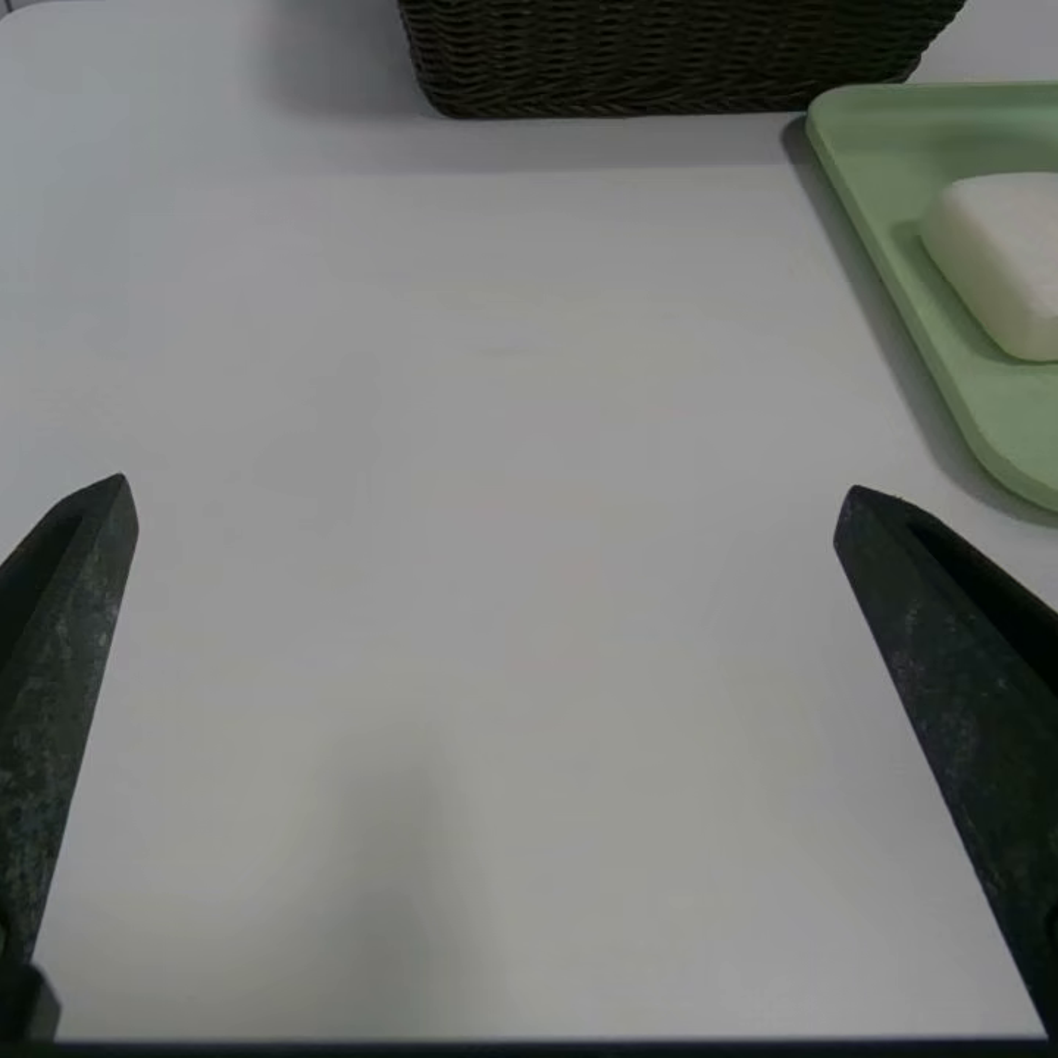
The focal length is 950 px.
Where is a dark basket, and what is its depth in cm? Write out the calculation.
Position in the image: (512, 56)
Edge pixels: (413, 58), (919, 58)
Apparent size = 919 - 413 = 506 px
Actual size: about 23.5 cm
Depth = focal length * actual size / apparent size = 950 * 23.5 / 506 = 44.1 cm
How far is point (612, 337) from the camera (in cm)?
35.2
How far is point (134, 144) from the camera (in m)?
0.456
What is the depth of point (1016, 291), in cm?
32.2
